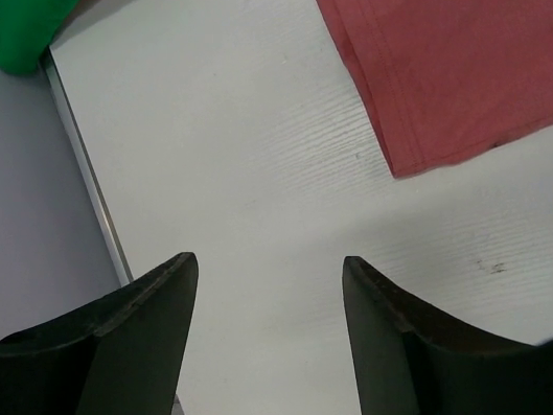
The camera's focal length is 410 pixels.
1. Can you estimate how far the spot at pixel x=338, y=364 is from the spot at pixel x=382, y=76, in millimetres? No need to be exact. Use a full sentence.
The estimated distance from the spot at pixel x=338, y=364 to the spot at pixel x=382, y=76 is 212mm.
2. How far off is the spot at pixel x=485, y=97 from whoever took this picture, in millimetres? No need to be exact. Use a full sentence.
Along the camera's viewing axis, the spot at pixel x=485, y=97 is 254mm out.
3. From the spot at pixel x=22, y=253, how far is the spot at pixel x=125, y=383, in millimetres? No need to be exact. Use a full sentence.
In the real scene, the spot at pixel x=22, y=253 and the spot at pixel x=125, y=383 are separated by 326mm, point to point.
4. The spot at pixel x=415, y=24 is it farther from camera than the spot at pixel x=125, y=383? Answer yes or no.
yes
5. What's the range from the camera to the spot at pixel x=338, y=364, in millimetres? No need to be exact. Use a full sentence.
The range from the camera to the spot at pixel x=338, y=364 is 310mm.
